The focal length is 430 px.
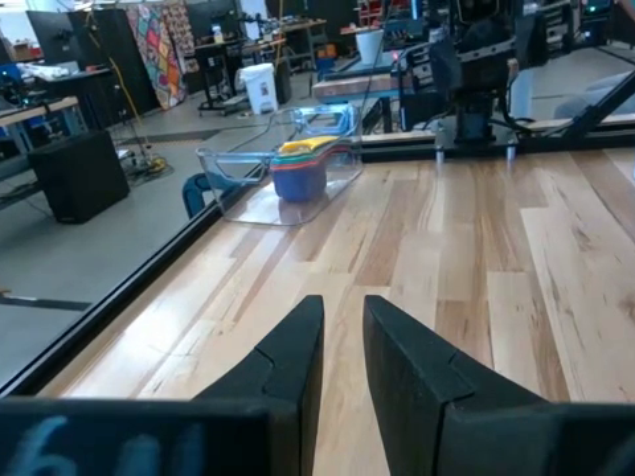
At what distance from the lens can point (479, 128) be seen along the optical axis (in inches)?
26.94

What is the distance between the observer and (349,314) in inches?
15.32

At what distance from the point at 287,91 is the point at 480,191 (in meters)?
4.455

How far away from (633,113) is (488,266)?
1.652 feet

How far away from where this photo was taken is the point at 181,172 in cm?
392.8

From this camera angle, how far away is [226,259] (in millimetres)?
520

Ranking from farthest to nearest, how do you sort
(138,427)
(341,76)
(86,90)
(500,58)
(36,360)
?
(86,90)
(341,76)
(500,58)
(36,360)
(138,427)

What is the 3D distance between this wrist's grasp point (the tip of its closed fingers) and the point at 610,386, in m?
0.261

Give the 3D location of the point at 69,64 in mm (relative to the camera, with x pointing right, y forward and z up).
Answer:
(-2139, 3625, 1499)

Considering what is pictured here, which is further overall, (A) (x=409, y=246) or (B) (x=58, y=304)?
(B) (x=58, y=304)

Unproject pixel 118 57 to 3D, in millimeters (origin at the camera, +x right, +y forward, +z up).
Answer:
(-1867, 3958, 1691)

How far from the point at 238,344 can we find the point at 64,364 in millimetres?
163

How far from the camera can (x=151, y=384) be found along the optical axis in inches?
13.62

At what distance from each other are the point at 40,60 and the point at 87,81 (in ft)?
1.559

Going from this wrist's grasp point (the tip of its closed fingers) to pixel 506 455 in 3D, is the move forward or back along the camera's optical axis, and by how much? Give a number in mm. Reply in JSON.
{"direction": "back", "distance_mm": 64}

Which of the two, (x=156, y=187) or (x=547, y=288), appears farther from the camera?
(x=156, y=187)

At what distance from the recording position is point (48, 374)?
0.367 m

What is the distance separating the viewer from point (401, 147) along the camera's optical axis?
76.7 centimetres

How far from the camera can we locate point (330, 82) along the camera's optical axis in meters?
1.798

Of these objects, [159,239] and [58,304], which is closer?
[58,304]

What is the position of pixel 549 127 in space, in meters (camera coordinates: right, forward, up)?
(0.368, 0.686, 0.175)

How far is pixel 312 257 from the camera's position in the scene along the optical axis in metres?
0.493

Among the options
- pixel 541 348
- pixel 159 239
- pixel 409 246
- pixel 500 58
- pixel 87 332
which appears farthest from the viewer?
pixel 159 239

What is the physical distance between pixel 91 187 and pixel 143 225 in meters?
0.680

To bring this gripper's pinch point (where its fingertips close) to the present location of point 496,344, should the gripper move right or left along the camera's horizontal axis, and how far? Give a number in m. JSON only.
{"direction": "right", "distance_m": 0.129}

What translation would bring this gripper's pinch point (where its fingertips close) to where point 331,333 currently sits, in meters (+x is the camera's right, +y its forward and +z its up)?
(0.004, 0.261, -0.063)

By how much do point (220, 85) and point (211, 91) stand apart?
0.472ft
